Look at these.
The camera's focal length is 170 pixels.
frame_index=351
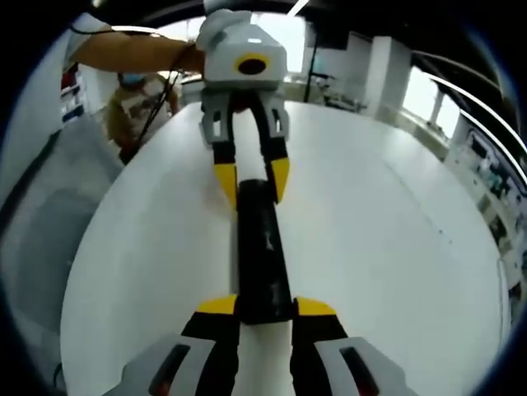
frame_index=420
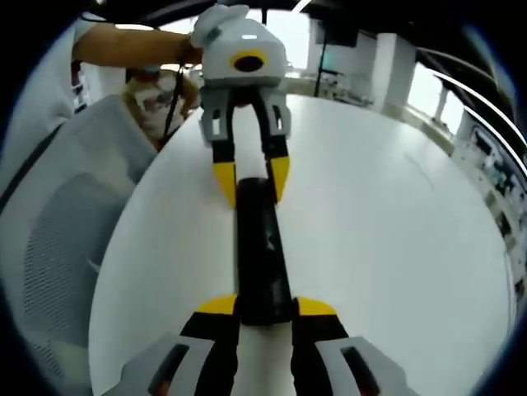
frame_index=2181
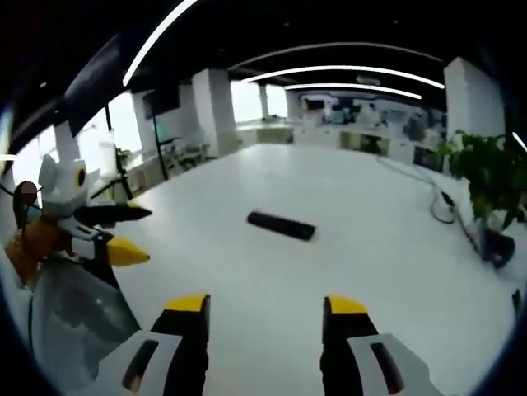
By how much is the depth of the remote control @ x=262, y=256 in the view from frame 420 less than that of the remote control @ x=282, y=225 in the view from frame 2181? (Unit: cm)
22.9 centimetres.
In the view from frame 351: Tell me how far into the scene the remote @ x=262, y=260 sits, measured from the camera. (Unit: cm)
About 12.4 centimetres.
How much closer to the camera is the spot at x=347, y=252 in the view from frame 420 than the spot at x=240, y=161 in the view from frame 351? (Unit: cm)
12.1 centimetres.
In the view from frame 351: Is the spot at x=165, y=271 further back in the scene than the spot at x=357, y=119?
No.
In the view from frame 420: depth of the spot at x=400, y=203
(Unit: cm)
About 20.6 centimetres.
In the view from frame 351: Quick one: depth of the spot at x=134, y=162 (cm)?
About 27.3 centimetres.
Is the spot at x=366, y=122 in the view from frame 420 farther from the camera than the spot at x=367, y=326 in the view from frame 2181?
Yes.
